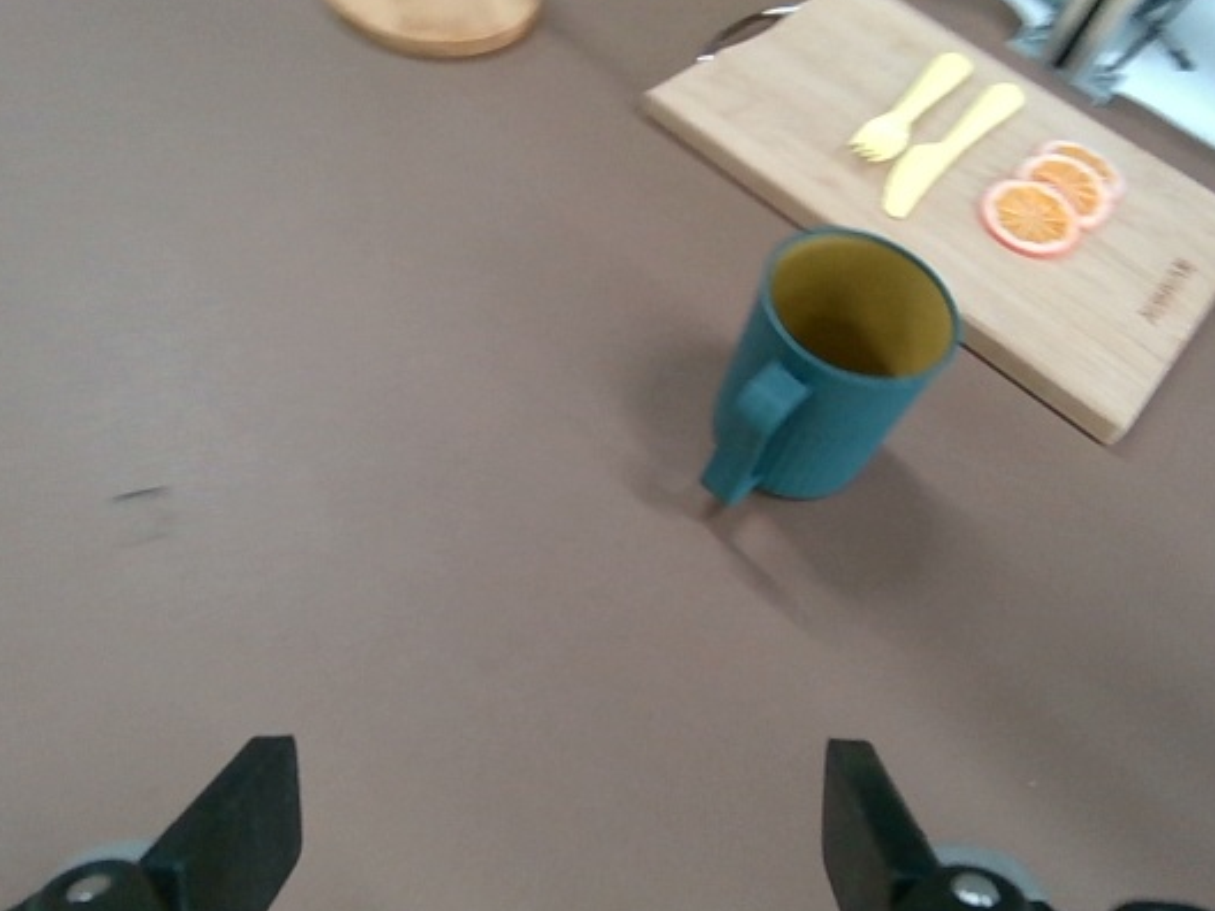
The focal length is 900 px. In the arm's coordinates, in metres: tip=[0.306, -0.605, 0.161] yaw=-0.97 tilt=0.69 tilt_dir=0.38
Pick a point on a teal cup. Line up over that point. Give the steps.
Teal cup: pixel (852, 327)
Where the gripper would land: (506, 907)
Offset right in the image ≈ 0.138 m
Offset up in the image ≈ 0.226 m
Image right, in the arm's axes = (cos(yaw), sin(yaw)) = (cos(-0.97), sin(-0.97)) = (0.565, -0.825)
Image up, in the arm's axes = (-sin(yaw), cos(yaw)) = (0.825, 0.565)
Move = offset right × image right + offset up × image up = 0.138 × (0.565, -0.825) + 0.226 × (0.825, 0.565) = (0.264, 0.014) m
New position = tip + move = (0.306, -0.605) + (0.264, 0.014) = (0.570, -0.591) m
Distance to move = √(0.264² + 0.014²) = 0.264 m
Lined up to begin with (within 0.02 m)? 0.264 ≥ 0.02, so no
